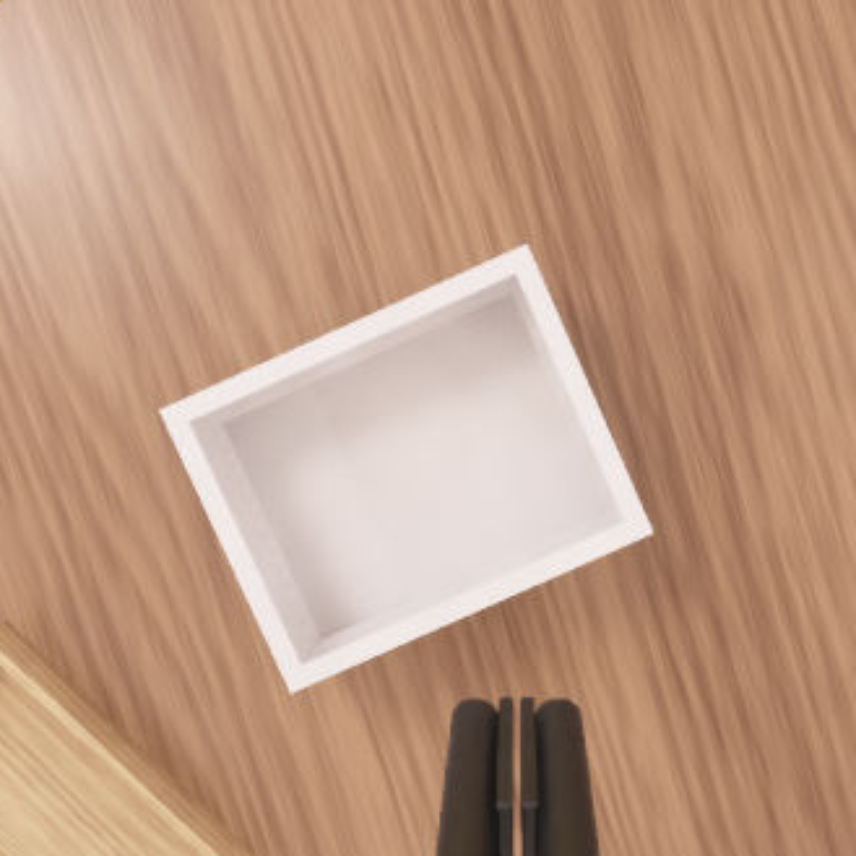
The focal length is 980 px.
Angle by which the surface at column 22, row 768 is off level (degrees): 0
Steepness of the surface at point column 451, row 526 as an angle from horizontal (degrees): 0
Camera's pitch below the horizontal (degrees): 87
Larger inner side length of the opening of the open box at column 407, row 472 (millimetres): 93
